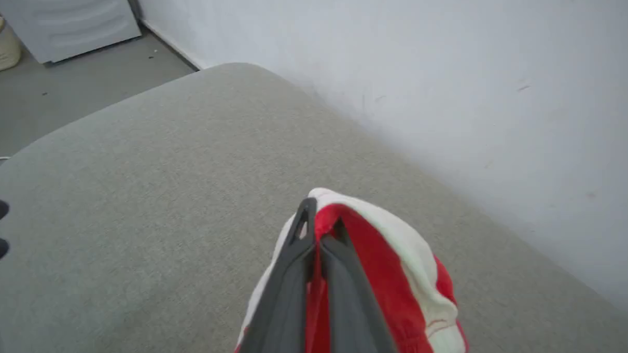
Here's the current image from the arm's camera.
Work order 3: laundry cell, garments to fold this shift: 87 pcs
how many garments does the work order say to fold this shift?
The work order says to fold 87 pcs.
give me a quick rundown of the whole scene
A dark gripper is reaching down to a red and white piece of fabric on a grey surface with a rounded end. A white wall runs along the right side. In the top left corner there's bare grey floor with a pale boxy object and part of a cream-coloured item.
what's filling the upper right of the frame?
a plain white wall
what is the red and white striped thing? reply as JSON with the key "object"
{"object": "piece of fabric"}
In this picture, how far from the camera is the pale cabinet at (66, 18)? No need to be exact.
118 centimetres
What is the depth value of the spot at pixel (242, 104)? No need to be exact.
45 centimetres
